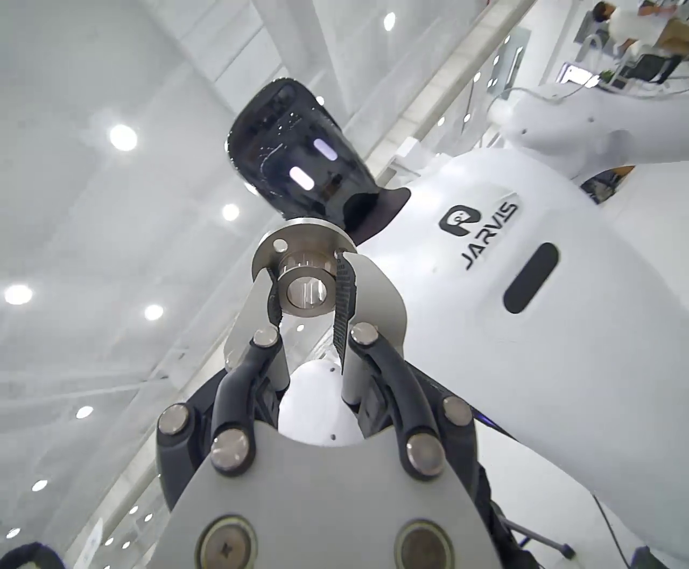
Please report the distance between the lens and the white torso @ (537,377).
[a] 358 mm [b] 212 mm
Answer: b
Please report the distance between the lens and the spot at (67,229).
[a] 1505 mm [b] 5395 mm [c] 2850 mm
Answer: c
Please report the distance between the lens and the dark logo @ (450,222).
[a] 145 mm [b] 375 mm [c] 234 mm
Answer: c
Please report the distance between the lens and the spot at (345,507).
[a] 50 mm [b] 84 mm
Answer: a
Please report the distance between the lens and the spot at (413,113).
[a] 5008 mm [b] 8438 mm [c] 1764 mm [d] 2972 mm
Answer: a
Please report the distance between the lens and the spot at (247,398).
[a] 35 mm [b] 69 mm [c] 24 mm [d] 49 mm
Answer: b
